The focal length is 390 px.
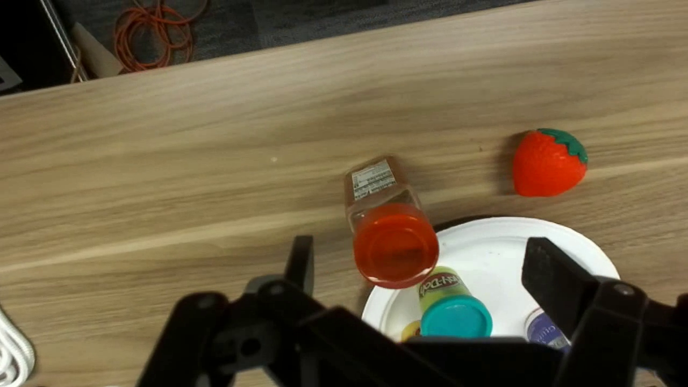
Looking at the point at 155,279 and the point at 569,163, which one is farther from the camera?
the point at 155,279

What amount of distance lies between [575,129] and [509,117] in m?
0.05

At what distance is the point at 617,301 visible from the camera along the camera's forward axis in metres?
0.11

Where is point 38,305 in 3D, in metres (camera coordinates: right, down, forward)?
(-0.258, 0.092, 0.333)

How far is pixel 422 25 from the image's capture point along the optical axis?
0.855ft

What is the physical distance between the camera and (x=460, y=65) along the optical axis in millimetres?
270

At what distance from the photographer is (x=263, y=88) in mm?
274

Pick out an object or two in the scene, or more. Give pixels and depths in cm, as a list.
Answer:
- strawberry toy (548, 165): 25.5 cm

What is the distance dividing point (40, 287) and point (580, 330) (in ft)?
1.28

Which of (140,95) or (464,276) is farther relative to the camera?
(464,276)

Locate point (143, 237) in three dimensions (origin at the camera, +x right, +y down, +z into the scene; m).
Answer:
(-0.160, 0.033, 0.312)

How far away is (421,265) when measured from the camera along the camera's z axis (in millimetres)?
202

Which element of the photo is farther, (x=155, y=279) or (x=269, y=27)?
(x=269, y=27)

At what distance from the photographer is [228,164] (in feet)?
0.96

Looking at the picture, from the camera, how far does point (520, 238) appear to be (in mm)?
300

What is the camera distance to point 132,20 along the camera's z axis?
48.10 inches

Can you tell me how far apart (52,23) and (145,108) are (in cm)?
119.9

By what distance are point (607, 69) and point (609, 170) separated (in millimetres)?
76
